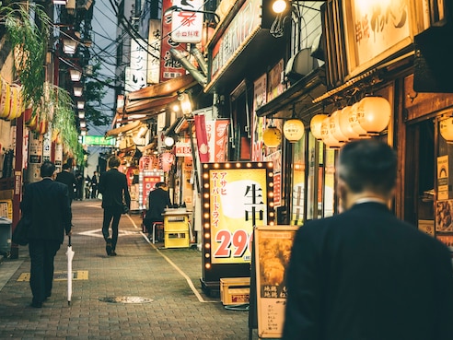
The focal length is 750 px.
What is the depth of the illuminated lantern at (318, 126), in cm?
1204.7
